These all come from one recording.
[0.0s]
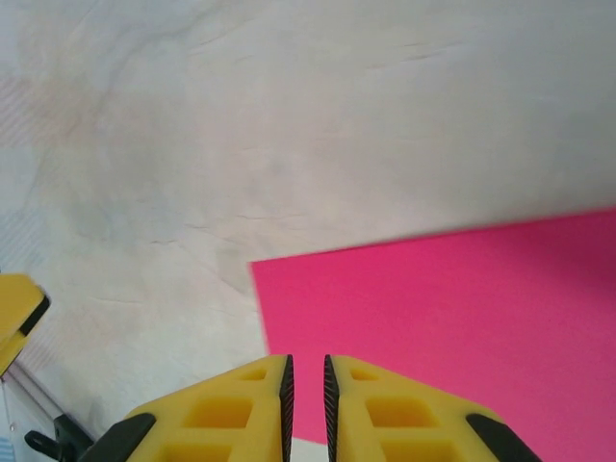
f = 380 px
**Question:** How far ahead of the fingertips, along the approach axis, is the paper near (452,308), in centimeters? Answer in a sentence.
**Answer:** The along-axis distance from the fingertips to the paper near (452,308) works out to 4.5 cm.

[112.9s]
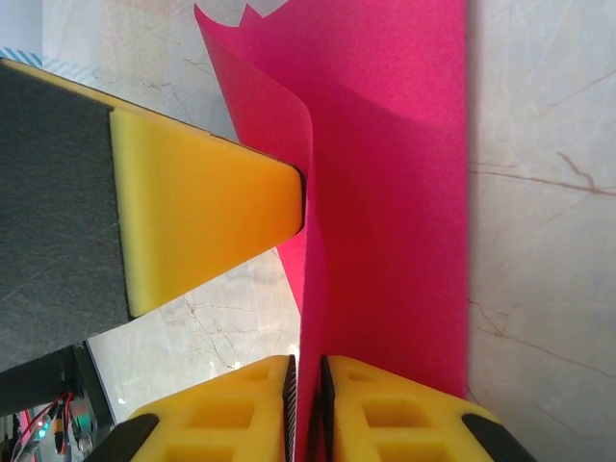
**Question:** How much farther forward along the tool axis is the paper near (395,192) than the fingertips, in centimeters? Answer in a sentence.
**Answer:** For the fingertips to be even with the paper near (395,192), the arm must advance 0.9 cm.

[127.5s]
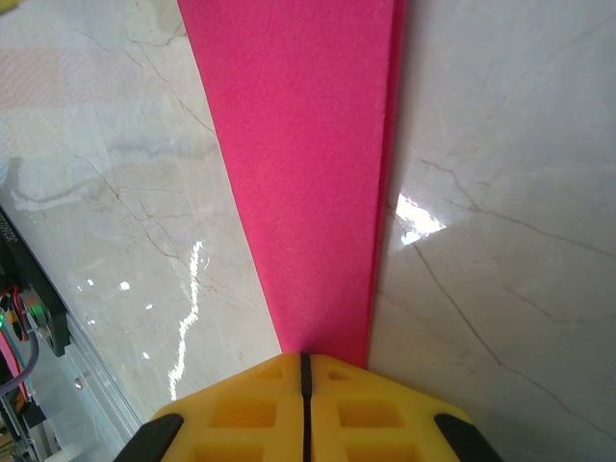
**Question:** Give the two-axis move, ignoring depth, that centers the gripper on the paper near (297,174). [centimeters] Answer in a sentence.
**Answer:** The alignment correction needed for the paper near (297,174) in the gripper's frame is 0.3 cm left and 5.0 cm up.

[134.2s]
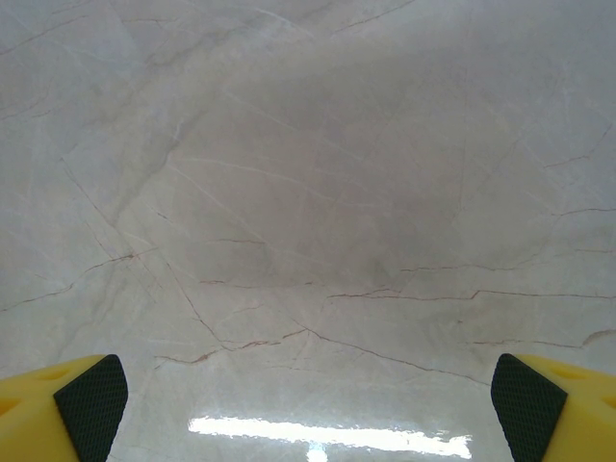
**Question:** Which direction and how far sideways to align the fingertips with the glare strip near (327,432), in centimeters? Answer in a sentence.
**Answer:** The side-to-side move that centers the gripper on the glare strip near (327,432) is 0.7 cm right.

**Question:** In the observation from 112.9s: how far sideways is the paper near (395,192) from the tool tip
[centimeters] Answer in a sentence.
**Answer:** The left/right displacement of the paper near (395,192) relative to the tool tip is 1.8 cm right.

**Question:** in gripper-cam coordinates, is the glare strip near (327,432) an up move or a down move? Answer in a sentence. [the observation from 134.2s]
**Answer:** From the wrist cam's viewpoint, getting the tool on the glare strip near (327,432) means going down.

